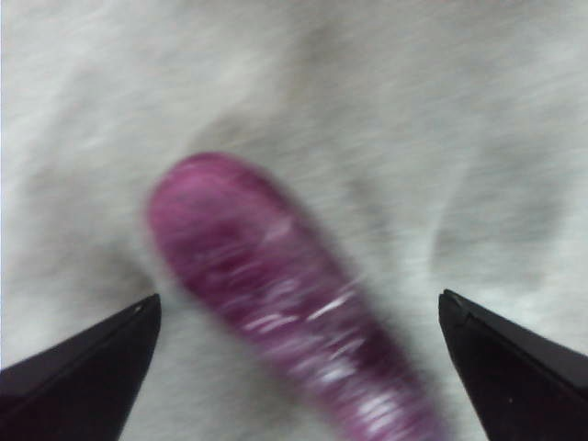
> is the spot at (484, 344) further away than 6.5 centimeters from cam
Yes
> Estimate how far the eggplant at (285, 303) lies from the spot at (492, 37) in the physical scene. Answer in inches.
4.9 inches
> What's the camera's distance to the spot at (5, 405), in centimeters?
7.1 centimeters
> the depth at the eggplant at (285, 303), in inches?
4.3 inches
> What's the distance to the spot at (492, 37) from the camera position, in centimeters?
15.4 centimeters
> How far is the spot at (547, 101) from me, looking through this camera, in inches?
6.3 inches
